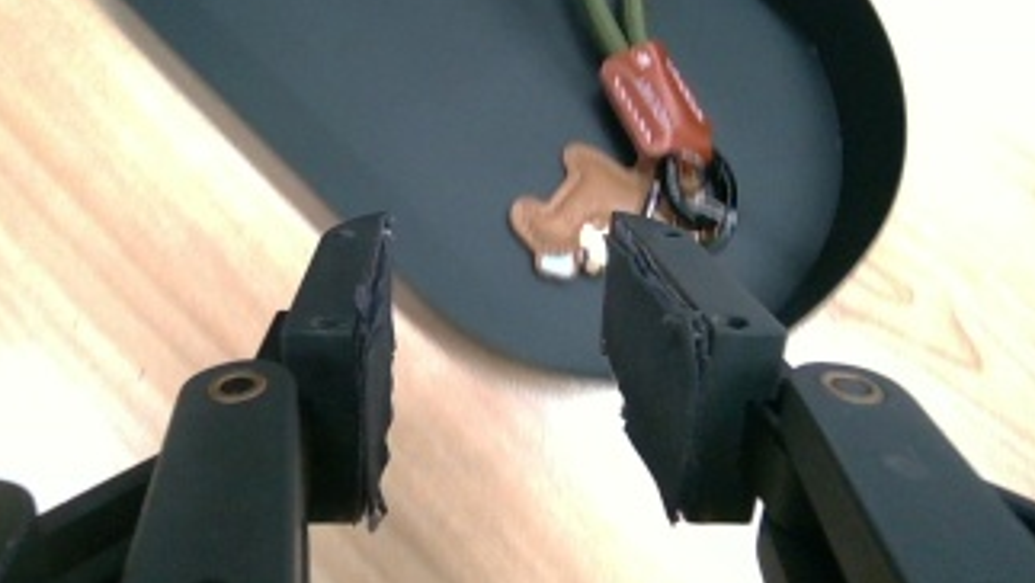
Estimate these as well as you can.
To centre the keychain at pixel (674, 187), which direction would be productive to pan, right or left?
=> right
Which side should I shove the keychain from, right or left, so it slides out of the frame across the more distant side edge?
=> right
